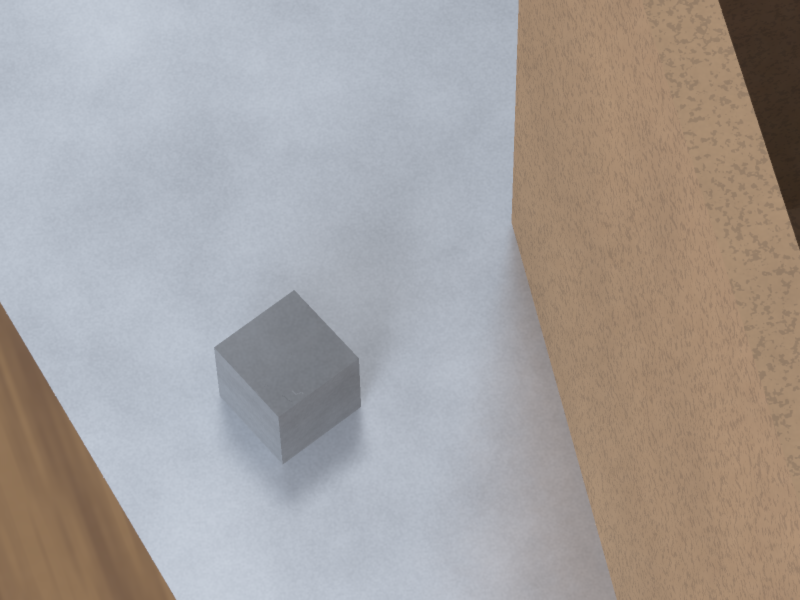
(1) Give me the range from the camera to the cube at (288, 376). Tell me briefly.
Solution: Roughly 82.6 centimeters.
(2) Not the pixel distance, the real one: how far is the cube at (288, 376) from the spot at pixel (272, 214)? Tell me briefly.
Solution: Close to 6.5 centimeters.
(3) Tell me the distance from the viewpoint to the spot at pixel (238, 500). Answer in a sentence.
Solution: The depth is 83.8 centimeters.
(4) Would you say the spot at pixel (478, 527) or the spot at pixel (679, 65) is farther from the camera? Answer in a sentence.
Solution: It would be the spot at pixel (478, 527).
